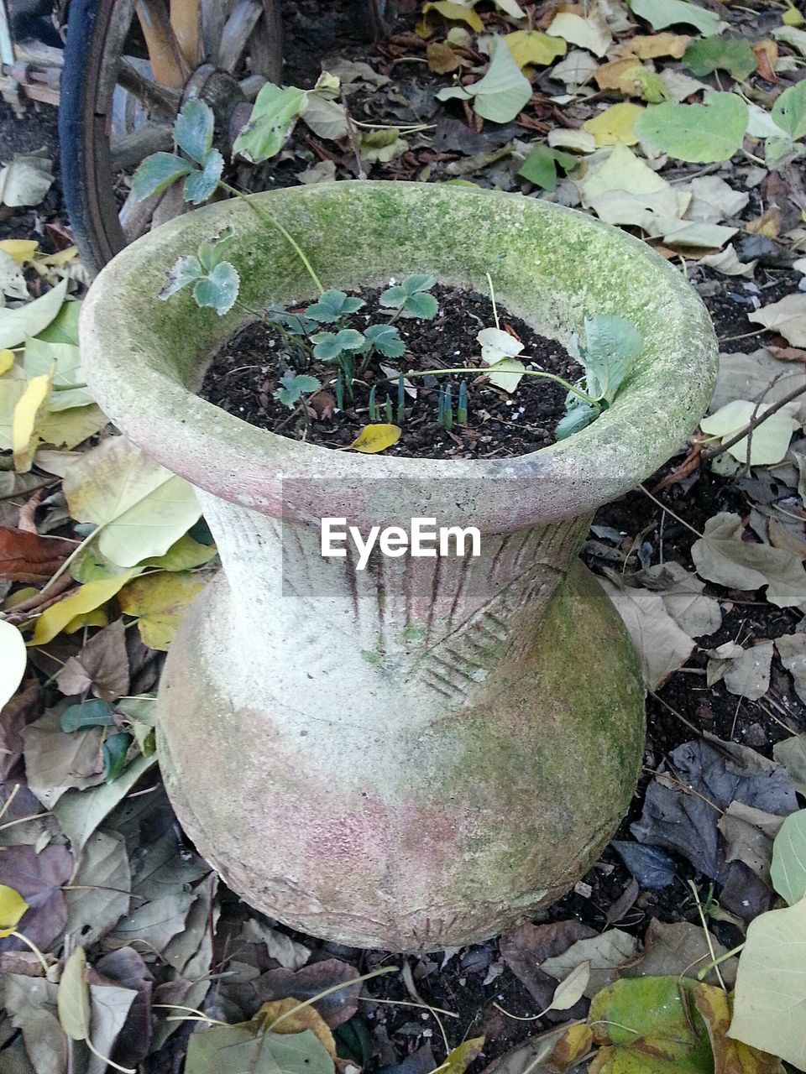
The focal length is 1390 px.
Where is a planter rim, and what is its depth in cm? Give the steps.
Position in the image: (269, 456)
Endpoints: (81, 336), (713, 374)
Apparent size = √((713 − 81)² + (374 − 336)²) = 633 px
Physical size ≈ 34.6 cm
Depth = focal length × physical size / apparent size = 1390 × 34.6 / 633 = 76.0 cm
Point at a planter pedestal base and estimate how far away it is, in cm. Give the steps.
Position in the image: (407, 785)
Endpoints: (171, 798), (640, 763)
Apparent size = √((640 − 171)² + (798 − 763)²) = 470 px
Physical size ≈ 29.9 cm
Depth = focal length × physical size / apparent size = 1390 × 29.9 / 470 = 88.4 cm
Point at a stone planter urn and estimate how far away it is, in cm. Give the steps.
Position in the image: (409, 654)
Endpoints: (392, 187), (409, 950)
Apparent size = √((409 − 392)² + (950 − 187)²) = 763 px
Physical size ≈ 47.4 cm
Depth = focal length × physical size / apparent size = 1390 × 47.4 / 763 = 86.4 cm
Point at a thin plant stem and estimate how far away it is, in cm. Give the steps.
Position in the image: (507, 371)
Endpoints: (389, 377), (599, 401)
Apparent size = √((599 − 389)² + (401 − 377)²) = 211 px
Physical size ≈ 12.7 cm
Depth = focal length × physical size / apparent size = 1390 × 12.7 / 211 = 83.7 cm
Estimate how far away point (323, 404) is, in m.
0.857
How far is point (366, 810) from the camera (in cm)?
85.8
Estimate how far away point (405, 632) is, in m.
0.808
